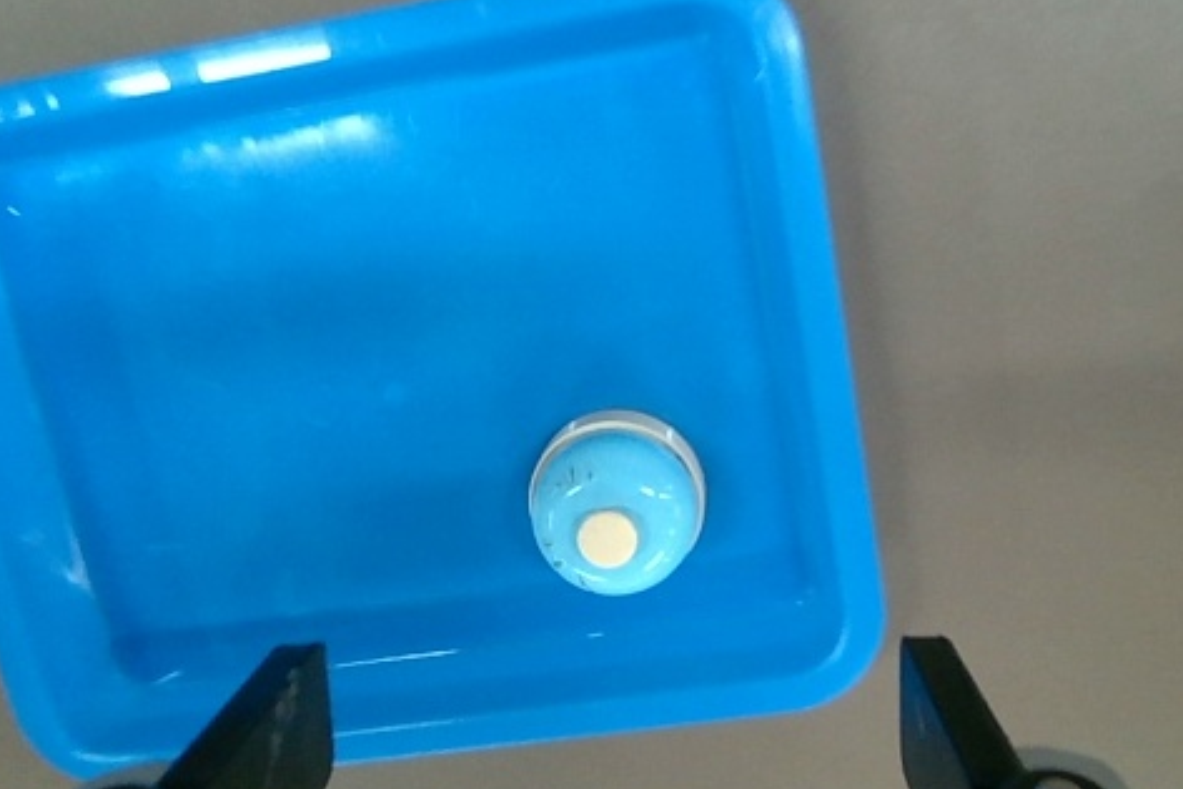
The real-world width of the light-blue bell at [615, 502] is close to 6.2cm.
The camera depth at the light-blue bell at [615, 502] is 32.5cm.
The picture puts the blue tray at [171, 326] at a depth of 36.2cm.
